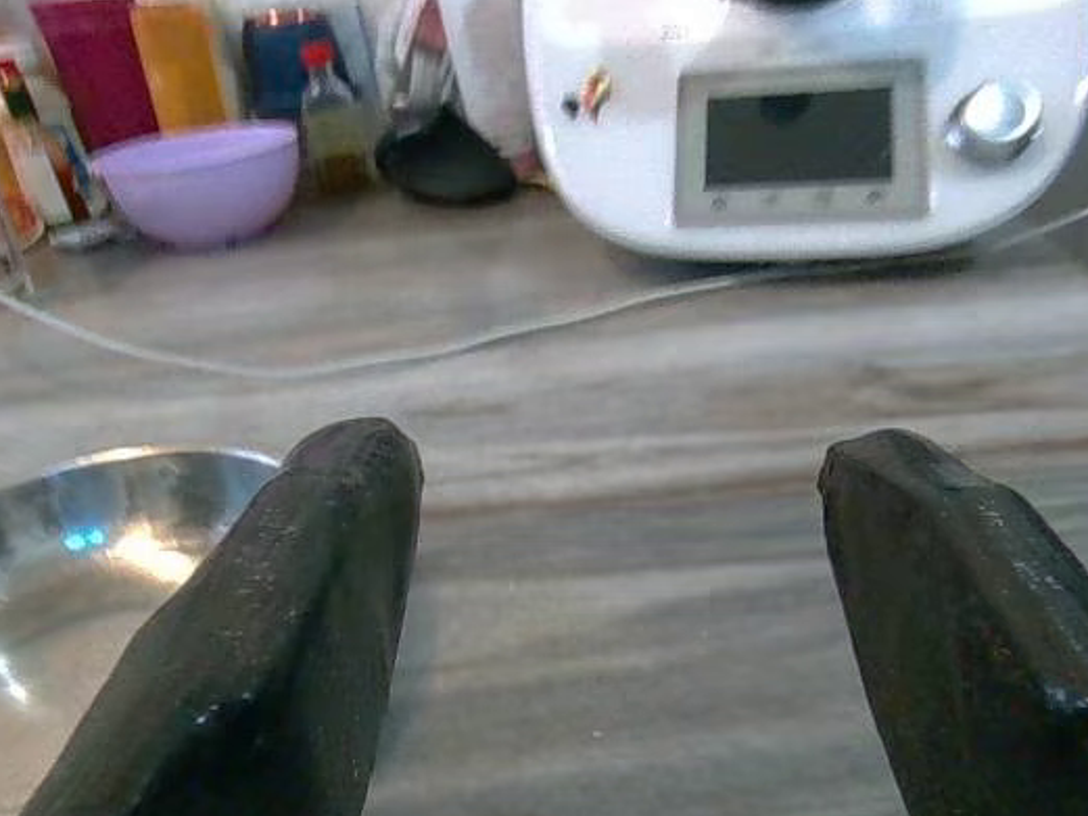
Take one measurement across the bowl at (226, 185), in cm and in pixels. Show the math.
Physical span ~ 11.8 cm
Endpoints: (116, 200), (298, 176)
Apparent span = sqrt((298 - 116)**2 + (200 - 176)**2) = 184 px
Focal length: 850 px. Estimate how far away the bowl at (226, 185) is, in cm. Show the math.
Depth = focal length * physical span / apparent span = 850 * 11.8 / 184 = 54.5 cm
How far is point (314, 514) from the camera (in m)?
0.074
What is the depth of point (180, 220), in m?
0.571
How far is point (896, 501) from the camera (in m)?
0.083
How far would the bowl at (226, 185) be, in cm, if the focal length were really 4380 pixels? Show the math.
Depth = focal length * physical span / apparent span = 4380 * 11.8 / 184 = 280.9 cm
